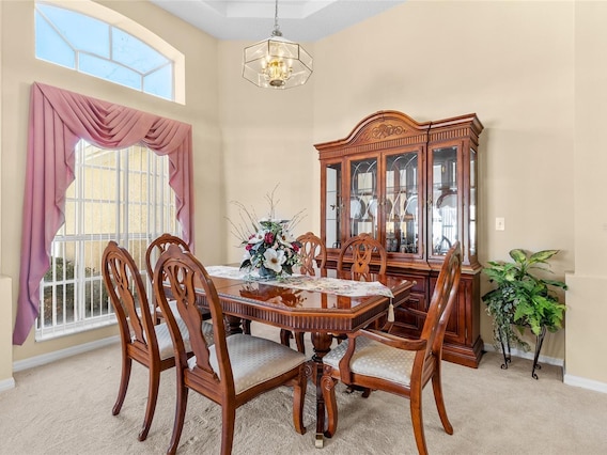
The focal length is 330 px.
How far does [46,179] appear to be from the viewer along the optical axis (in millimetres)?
2721

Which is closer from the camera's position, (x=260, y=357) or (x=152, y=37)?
(x=260, y=357)

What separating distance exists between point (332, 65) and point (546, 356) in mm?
3789

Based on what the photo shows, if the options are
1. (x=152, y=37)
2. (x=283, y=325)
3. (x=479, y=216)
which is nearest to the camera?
(x=283, y=325)

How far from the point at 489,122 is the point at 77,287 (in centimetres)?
415

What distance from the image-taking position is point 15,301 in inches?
103

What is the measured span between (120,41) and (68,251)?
2259 millimetres

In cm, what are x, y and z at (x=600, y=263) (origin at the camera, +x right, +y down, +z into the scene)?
(210, 25, 236)

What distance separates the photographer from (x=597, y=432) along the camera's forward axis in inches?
72.9

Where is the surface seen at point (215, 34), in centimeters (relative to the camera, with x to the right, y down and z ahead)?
(-112, -245, 417)

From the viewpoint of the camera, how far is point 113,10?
3.23m

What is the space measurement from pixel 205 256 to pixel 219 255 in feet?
0.72

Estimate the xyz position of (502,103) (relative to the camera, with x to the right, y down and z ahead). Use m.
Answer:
(1.79, -1.12, 2.99)

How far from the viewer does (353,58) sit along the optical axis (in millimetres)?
3973

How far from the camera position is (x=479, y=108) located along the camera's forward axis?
3116 mm

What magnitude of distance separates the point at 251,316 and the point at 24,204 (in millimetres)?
2337

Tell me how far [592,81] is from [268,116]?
10.4 ft

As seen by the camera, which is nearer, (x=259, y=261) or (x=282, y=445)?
(x=282, y=445)

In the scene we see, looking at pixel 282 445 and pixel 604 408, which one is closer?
pixel 282 445

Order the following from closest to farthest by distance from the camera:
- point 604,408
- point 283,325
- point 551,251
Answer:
point 283,325 < point 604,408 < point 551,251

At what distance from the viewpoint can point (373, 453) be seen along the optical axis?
1.66 meters

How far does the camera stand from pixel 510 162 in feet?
9.69

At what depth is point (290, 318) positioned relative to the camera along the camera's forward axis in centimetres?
153
